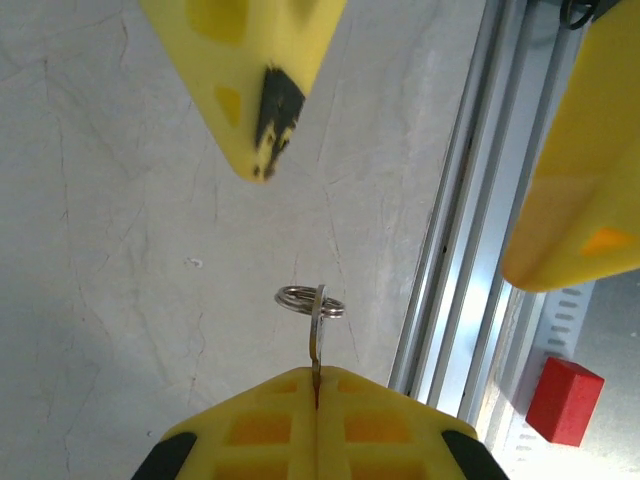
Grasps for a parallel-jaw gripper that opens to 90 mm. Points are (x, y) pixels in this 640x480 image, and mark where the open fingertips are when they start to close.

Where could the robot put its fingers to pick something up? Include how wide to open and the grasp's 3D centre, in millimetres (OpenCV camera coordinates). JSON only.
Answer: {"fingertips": [[523, 435], [581, 348]], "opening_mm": 88, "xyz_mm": [199, 127, 326]}

